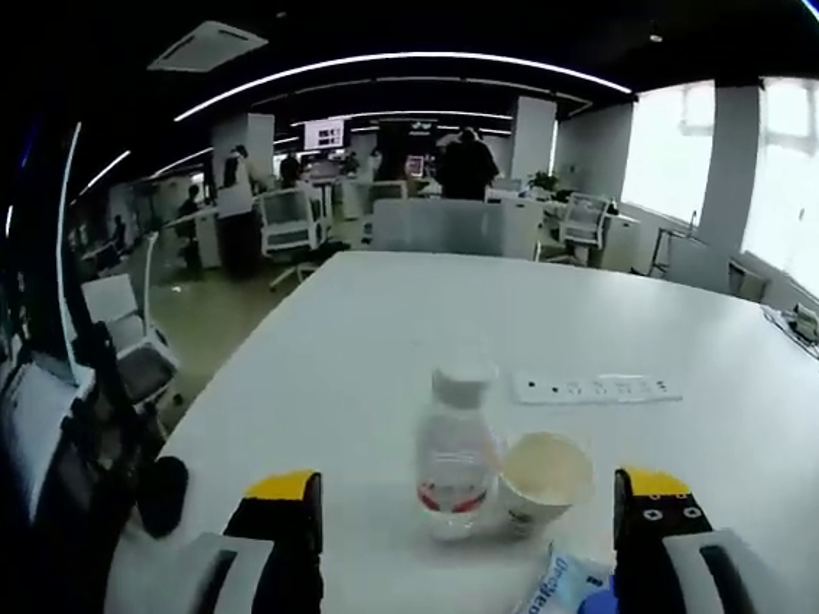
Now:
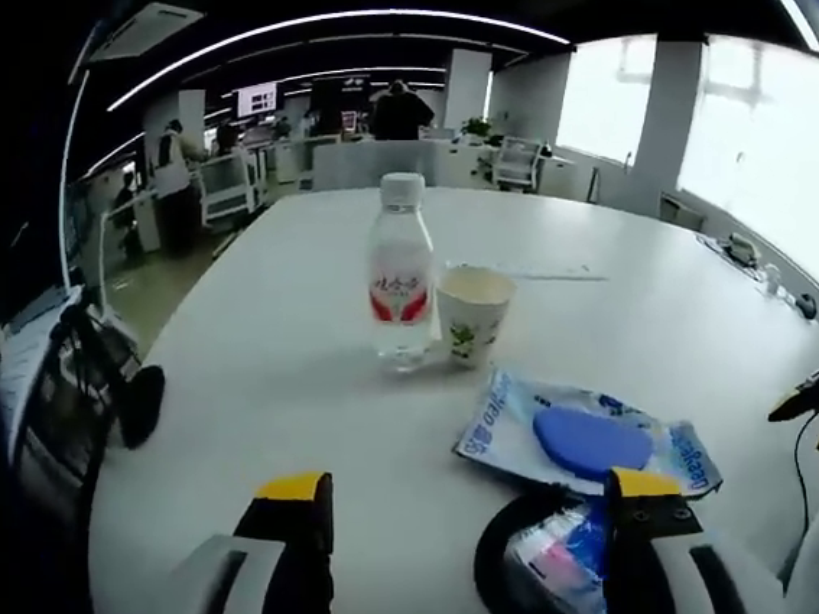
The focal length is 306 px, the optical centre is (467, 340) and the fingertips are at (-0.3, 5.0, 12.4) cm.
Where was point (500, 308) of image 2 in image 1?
[565, 507]
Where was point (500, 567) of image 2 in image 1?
out of view
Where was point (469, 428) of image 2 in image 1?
out of view
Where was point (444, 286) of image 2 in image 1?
[507, 471]
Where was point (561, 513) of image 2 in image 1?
out of view
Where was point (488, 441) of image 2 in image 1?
out of view
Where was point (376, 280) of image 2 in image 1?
[422, 481]
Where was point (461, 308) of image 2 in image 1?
[523, 502]
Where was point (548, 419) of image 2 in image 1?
[594, 607]
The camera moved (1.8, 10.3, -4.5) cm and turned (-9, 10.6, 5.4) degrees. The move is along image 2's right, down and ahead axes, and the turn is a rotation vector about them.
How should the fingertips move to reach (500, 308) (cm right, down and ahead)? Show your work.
Same point in image 1: (565, 507)
Lens distortion: too large to triangulate
Depth ≈ 25.5 cm
Right of the camera = (x - centre x) * depth / focal length = (500 - 467) * 25.5 / 306 = 2.8 cm
Down from the camera = (y - centre y) * depth / focal length = (308 - 340) * 25.5 / 306 = -2.7 cm
From the fingertips = (right, down, depth) - fingertips = (2.8, -2.7, 25.5) - (-0.3, 5.0, 12.4) = (3.1, -7.7, 13.1) cm
Between the fingers? no
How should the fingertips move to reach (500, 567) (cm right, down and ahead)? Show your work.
Same point in image 1: out of view, so can't triangulate
Depth ≈ 14.9 cm
Right of the camera ≈ 2.0 cm
Down from the camera ≈ 13.9 cm
From the fingertips = (right, down, depth) - fingertips = (2.0, 13.9, 14.9) - (-0.3, 5.0, 12.4) = (2.3, 8.9, 2.5) cm
Between the fingers? no
